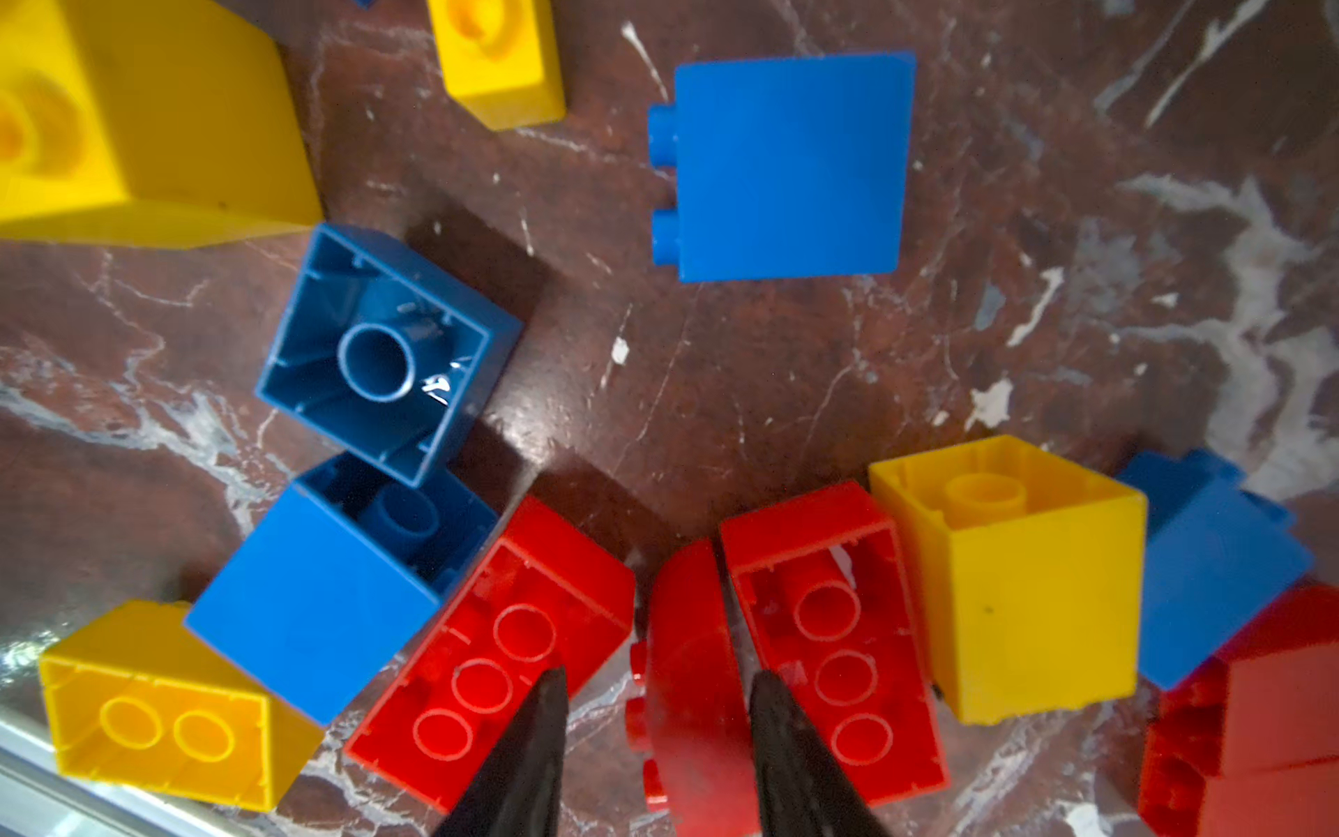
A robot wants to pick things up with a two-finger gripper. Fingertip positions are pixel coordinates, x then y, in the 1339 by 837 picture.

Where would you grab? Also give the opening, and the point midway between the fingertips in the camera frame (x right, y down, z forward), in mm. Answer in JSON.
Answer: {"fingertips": [[758, 338], [770, 13]], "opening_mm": 53, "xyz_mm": [21, -41, 90]}

